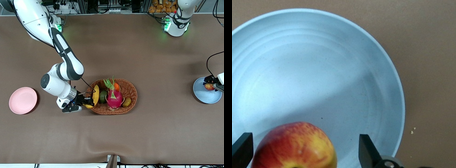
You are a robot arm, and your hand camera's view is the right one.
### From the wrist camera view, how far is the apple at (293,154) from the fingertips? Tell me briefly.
Straight-line range from the fingertips to the apple at (293,154): 3.2 cm.

